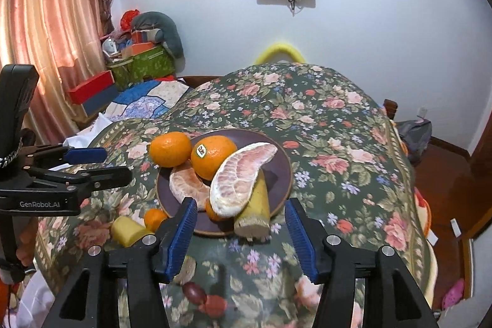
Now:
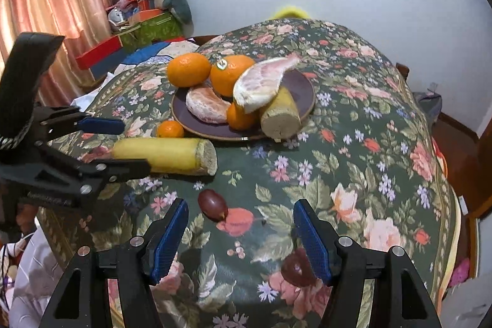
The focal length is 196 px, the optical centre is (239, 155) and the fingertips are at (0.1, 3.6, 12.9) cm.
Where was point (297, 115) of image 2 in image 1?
[266, 222]
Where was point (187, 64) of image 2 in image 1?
[168, 148]
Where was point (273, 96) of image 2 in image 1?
[245, 205]
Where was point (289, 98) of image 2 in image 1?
[262, 199]
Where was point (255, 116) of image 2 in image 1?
[229, 220]
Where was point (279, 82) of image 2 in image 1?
[253, 182]
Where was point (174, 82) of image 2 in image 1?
[157, 162]
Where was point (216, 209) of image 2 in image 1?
[197, 298]
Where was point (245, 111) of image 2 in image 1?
[219, 217]
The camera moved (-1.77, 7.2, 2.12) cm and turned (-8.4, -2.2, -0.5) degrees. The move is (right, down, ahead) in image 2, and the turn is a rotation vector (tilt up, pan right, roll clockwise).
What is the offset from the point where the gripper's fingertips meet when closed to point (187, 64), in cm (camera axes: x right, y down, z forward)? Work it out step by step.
In image 1: (168, 148)
Lens distortion: too large to triangulate
Depth: about 23.0 cm
Right of the camera: about -6.9 cm
Down from the camera: about -11.9 cm
From the fingertips = (right, down, depth) - fingertips = (-6.9, -11.9, 23.0) - (0.1, 3.6, 12.9) = (-7.0, -15.5, 10.1) cm
Is that point where the fingertips would close? no
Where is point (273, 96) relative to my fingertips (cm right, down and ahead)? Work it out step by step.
In image 1: (245, 205)
Lens distortion: small
Without the rotation = (245, 205) rotated by (8.4, 2.2, 0.5) degrees = (252, 175)
Parallax in y = 175 - 96 = 79 px
Pixels from centre = 175 - 155 = 20 px
Depth = (focal length * move down - pixels from centre * move ahead) / parallax = (196 * 7.2 - 20 * 2.12) / 79 = (1411.2 - 42.4) / 79 = 1368.8 / 79 = 17.3 cm
Right of the camera: about 3.1 cm
Down from the camera: about -5.4 cm
From the fingertips = (right, down, depth) - fingertips = (3.1, -5.4, 17.3) - (0.1, 3.6, 12.9) = (3.0, -9.0, 4.4) cm
Is that point where the fingertips would close? no
